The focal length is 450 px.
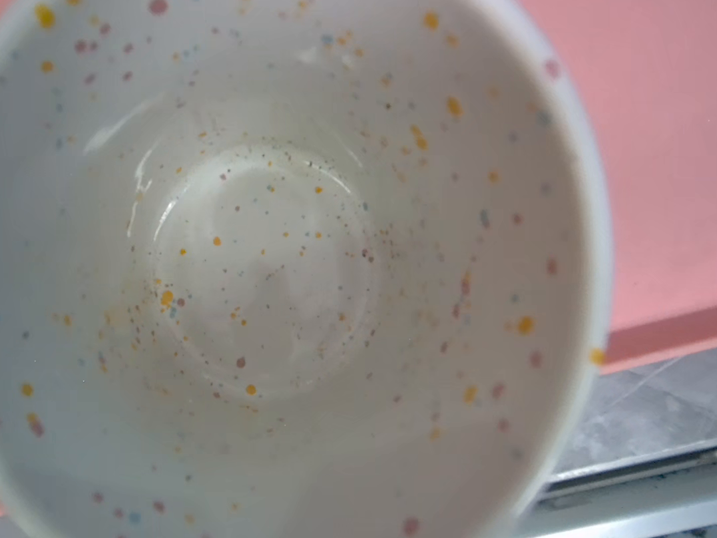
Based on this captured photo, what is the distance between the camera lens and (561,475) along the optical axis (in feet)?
0.628

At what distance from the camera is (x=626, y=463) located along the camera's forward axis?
0.198 metres

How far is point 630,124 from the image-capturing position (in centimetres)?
17.3

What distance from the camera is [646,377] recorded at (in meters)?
0.188

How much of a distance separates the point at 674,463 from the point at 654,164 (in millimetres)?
108

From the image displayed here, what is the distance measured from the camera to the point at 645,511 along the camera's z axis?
0.653ft

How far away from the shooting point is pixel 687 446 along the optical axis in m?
0.195

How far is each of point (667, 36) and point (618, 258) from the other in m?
0.068

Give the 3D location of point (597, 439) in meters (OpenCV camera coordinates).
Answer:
(0.082, 0.058, 0.187)

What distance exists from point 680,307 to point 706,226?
2.6cm

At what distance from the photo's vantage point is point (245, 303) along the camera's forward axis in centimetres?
13.6

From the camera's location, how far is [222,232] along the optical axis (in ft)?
0.442

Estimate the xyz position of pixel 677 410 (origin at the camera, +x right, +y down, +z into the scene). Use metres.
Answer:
(0.108, 0.047, 0.191)

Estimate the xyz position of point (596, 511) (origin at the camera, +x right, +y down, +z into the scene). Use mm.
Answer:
(86, 87, 197)

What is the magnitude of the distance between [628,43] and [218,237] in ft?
0.477

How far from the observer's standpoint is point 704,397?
192 mm

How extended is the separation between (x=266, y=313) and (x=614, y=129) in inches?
5.06

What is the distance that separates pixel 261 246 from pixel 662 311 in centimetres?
13.9
